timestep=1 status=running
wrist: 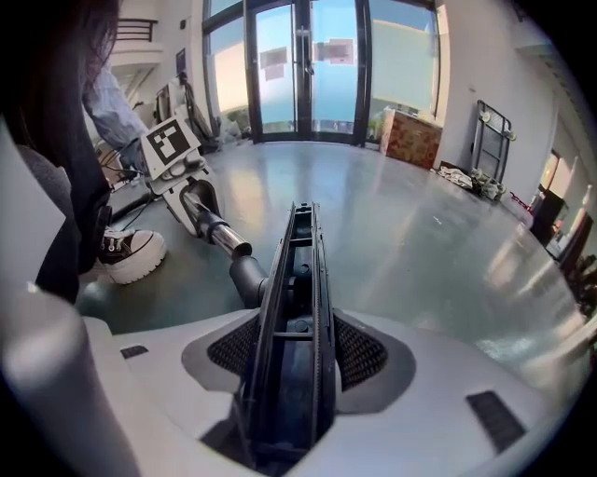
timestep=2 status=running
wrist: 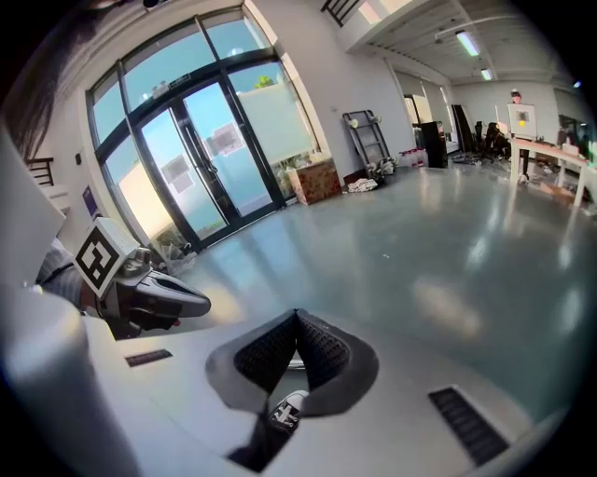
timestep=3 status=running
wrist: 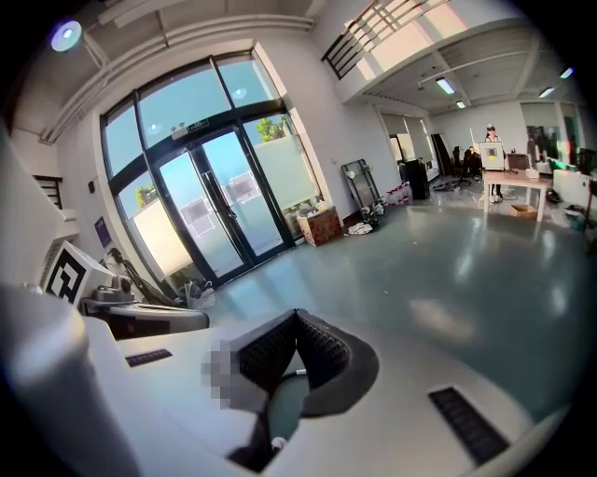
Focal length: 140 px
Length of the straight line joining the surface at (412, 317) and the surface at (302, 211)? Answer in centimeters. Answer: 231.2 cm
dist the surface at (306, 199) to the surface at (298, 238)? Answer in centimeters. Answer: 77.6 cm
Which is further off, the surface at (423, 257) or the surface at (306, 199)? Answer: the surface at (306, 199)
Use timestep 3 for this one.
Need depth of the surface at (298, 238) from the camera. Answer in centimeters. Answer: 268.8 cm
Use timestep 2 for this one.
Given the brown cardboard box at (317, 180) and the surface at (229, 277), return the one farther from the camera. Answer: the brown cardboard box at (317, 180)
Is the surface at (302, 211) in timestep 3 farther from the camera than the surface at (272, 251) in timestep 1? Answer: yes
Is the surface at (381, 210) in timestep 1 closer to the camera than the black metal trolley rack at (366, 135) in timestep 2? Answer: yes
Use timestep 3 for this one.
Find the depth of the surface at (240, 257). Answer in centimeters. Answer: 235.7 cm
